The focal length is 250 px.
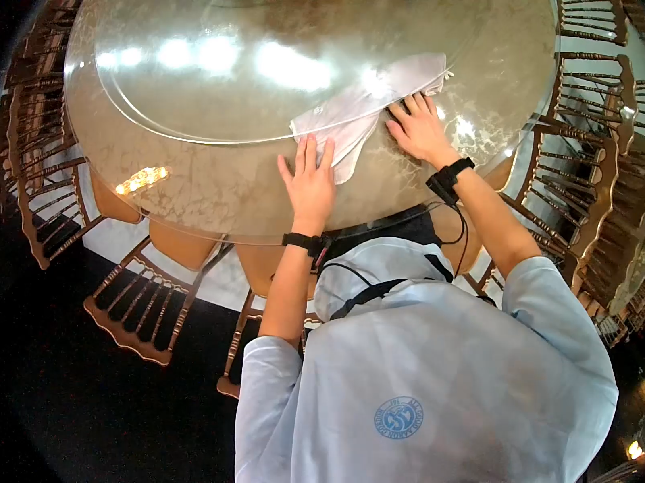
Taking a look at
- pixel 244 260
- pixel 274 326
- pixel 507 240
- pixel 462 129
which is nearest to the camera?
pixel 507 240

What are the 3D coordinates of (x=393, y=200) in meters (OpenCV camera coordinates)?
(0.152, -0.087, 0.512)

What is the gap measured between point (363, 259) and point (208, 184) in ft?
1.218

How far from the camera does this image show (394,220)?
0.575 meters

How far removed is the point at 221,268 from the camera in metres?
1.421

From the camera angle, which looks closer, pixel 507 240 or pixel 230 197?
pixel 507 240

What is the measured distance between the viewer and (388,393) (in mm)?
211

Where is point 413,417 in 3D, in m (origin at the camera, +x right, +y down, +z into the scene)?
(0.080, 0.166, 0.177)

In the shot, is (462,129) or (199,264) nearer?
(462,129)

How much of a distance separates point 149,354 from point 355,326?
72.9 centimetres

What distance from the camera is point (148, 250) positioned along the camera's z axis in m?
1.258

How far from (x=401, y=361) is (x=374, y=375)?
3.3 cm

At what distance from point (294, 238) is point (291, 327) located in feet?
0.489

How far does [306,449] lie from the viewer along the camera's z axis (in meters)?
0.172

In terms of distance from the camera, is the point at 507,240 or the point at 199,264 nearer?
the point at 507,240

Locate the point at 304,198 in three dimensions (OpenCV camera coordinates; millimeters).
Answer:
(-32, -75, 430)

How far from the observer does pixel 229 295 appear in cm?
144.6

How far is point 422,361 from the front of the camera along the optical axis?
22.6cm

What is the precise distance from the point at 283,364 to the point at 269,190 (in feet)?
1.140

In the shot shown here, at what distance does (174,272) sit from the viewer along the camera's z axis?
4.034 feet

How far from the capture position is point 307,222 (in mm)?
424

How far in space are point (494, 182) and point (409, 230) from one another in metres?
0.533

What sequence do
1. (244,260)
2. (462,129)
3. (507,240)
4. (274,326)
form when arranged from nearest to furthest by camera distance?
(507,240), (274,326), (462,129), (244,260)
